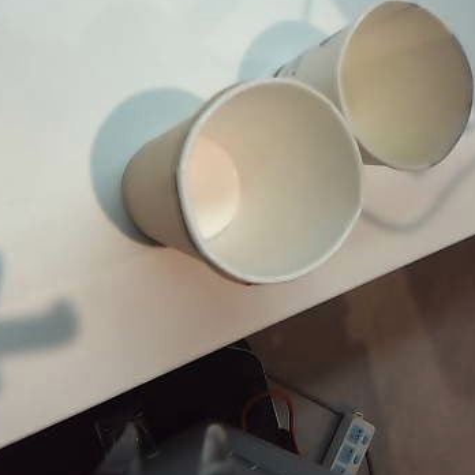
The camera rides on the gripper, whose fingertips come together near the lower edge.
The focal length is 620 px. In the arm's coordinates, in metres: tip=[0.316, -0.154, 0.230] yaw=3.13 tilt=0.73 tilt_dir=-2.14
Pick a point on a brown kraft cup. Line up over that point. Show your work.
Brown kraft cup: at (247, 186)
Where the gripper would land: (14, 329)
Gap right in the image ~ 0.101 m
Gap up in the image ~ 0.070 m
Image right, in the arm's axes = (cos(yaw), sin(yaw)) = (cos(3.13), sin(3.13)) = (-1.000, 0.012)
Image up, in the arm's axes = (-sin(yaw), cos(yaw)) = (-0.012, -1.000)
Move = gap right * image right + gap up * image up = 0.101 * (-1.000, 0.012) + 0.070 * (-0.012, -1.000) = (-0.102, -0.069) m
Goal = tip + move = (0.316, -0.154) + (-0.102, -0.069) = (0.214, -0.223) m
Distance to move = sqrt((-0.102)**2 + (-0.069)**2) = 0.123 m
Lined up to begin with (within 0.02 m)? 0.123 >= 0.02, so no
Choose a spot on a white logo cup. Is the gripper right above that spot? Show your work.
White logo cup: at (397, 82)
Where the gripper would land: (14, 329)
Gap right in the image ~ 0.166 m
Gap up in the image ~ 0.123 m
Image right, in the arm's axes = (cos(yaw), sin(yaw)) = (cos(3.13), sin(3.13)) = (-1.000, 0.012)
Image up, in the arm's axes = (-sin(yaw), cos(yaw)) = (-0.012, -1.000)
Move = gap right * image right + gap up * image up = 0.166 * (-1.000, 0.012) + 0.123 * (-0.012, -1.000) = (-0.167, -0.121) m
Goal = tip + move = (0.316, -0.154) + (-0.167, -0.121) = (0.149, -0.275) m
Distance to move = sqrt((-0.167)**2 + (-0.121)**2) = 0.206 m
Lined up (within 0.02 m)? 0.206 >= 0.02, so no
